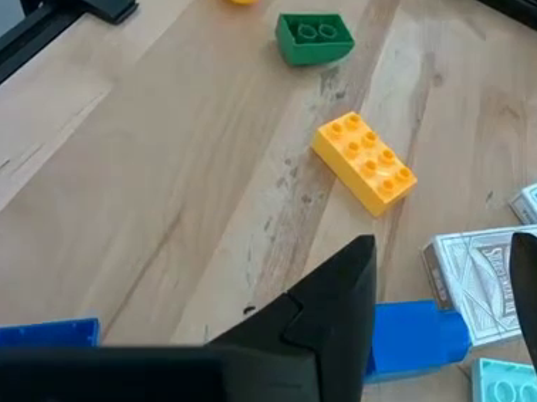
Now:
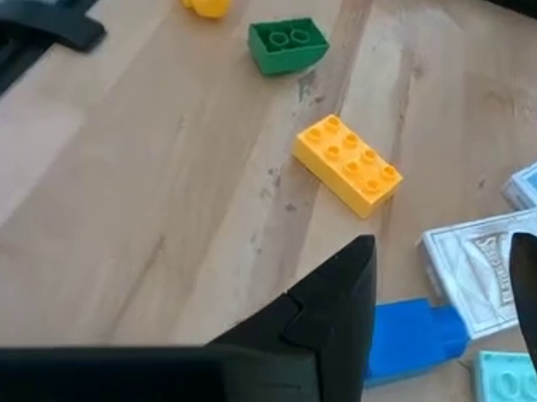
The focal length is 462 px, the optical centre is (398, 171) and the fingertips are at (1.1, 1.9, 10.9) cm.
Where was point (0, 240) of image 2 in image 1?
[18, 203]
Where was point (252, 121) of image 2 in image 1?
[273, 109]
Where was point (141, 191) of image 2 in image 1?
[161, 166]
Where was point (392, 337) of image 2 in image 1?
[397, 337]
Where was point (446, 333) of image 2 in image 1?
[449, 337]
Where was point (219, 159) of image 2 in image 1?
[239, 144]
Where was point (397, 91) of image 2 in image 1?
[416, 95]
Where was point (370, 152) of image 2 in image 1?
[387, 152]
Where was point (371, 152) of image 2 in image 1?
[389, 152]
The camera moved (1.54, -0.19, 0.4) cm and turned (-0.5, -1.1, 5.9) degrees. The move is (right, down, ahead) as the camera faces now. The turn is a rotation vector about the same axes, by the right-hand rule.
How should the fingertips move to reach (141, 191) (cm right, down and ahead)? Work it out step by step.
In image 1: (161, 166)
Lens distortion: small
Without the rotation = (161, 166) rotated by (0.5, 1.1, -5.9) degrees = (173, 186)
Parallax in x = 173 - 141 = 32 px
Pixels from centre = 173 - 398 = -225 px
Depth = (focal length × move right - pixels from centre × move ahead) / parallax = (462 × 1.54 - (-225) × 0.4) / 32 = (711.48 - (-90)) / 32 = 801.48 / 32 = 25.0 cm
Right of the camera = (x - centre x) × depth / focal length = (141 - 398) × 25.0 / 462 = -13.9 cm
Down from the camera = (y - centre y) × depth / focal length = (191 - 171) × 25.0 / 462 = 1.1 cm
Offset = (right, down, depth) - fingertips = (-13.9, 1.1, 25.0) - (1.1, 1.9, 10.9) = (-15.0, -0.8, 14.1) cm
Between the fingers? no
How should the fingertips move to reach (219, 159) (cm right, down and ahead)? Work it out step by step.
In image 1: (239, 144)
Lens distortion: small
Without the rotation = (239, 144) rotated by (0.5, 1.1, -5.9) degrees = (247, 156)
Parallax in x = 247 - 219 = 28 px
Pixels from centre = 247 - 398 = -151 px
Depth = (focal length × move right - pixels from centre × move ahead) / parallax = (462 × 1.54 - (-151) × 0.4) / 28 = (711.48 - (-60.4)) / 28 = 771.88 / 28 = 27.6 cm
Right of the camera = (x - centre x) × depth / focal length = (219 - 398) × 27.6 / 462 = -10.7 cm
Down from the camera = (y - centre y) × depth / focal length = (159 - 171) × 27.6 / 462 = -0.7 cm
Offset = (right, down, depth) - fingertips = (-10.7, -0.7, 27.6) - (1.1, 1.9, 10.9) = (-11.8, -2.6, 16.7) cm
Between the fingers? no
